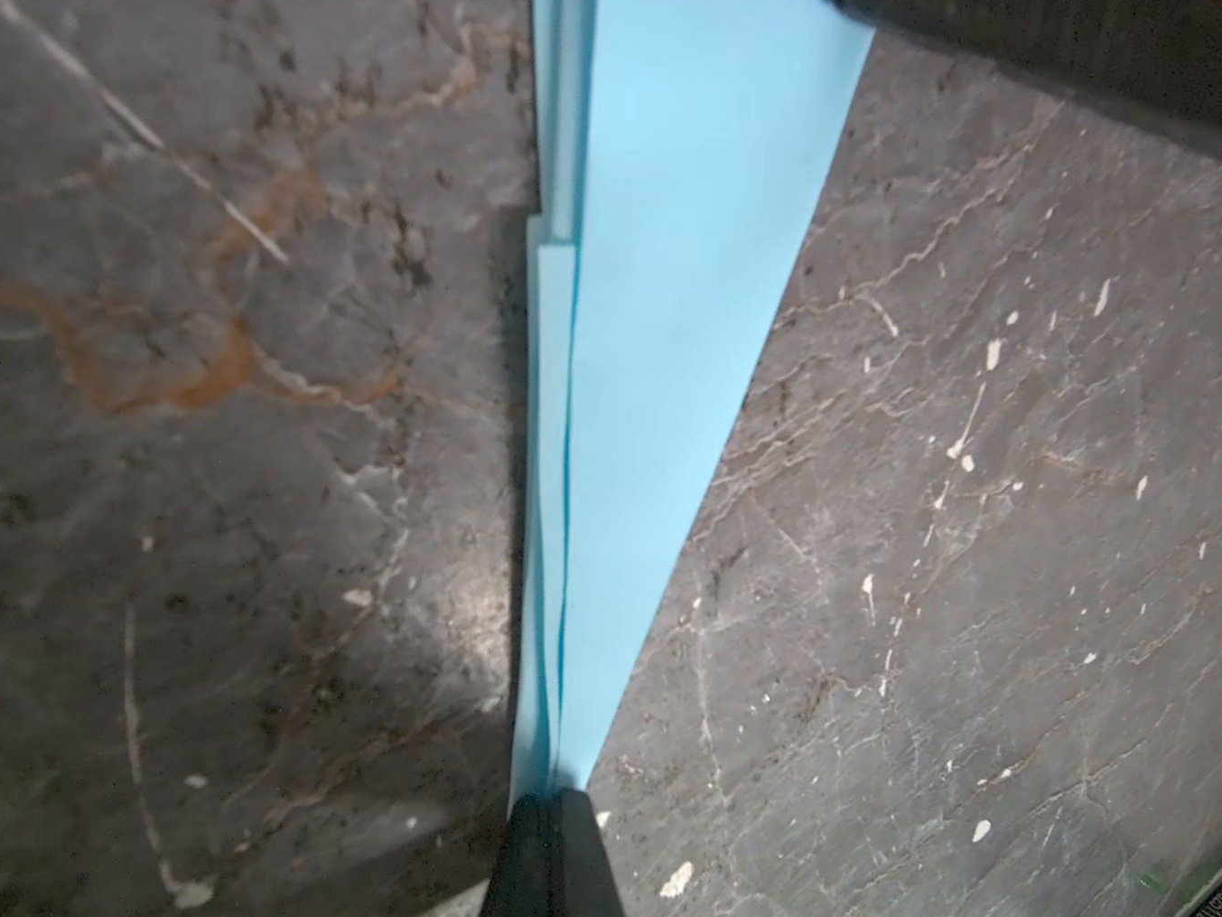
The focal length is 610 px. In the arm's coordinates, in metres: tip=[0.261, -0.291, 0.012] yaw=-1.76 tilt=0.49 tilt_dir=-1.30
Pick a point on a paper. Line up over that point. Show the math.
Paper: at (688, 127)
Where the gripper would land: (537, 822)
Offset right in the picture ≈ 0.019 m
Offset up in the picture ≈ 0.094 m
Picture right, in the arm's axes = (cos(yaw), sin(yaw)) = (cos(-1.76), sin(-1.76)) = (-0.188, -0.982)
Picture up, in the arm's axes = (-sin(yaw), cos(yaw)) = (0.982, -0.188)
Move = offset right · picture right + offset up · picture up = 0.019 · (-0.188, -0.982) + 0.094 · (0.982, -0.188) = (0.089, -0.036) m
Target = tip + move = (0.261, -0.291) + (0.089, -0.036) = (0.350, -0.327) m
Distance to move = √(0.089² + (-0.036)²) = 0.096 m
Lined up already (within 0.02 m)? 0.096 ≥ 0.02, so no
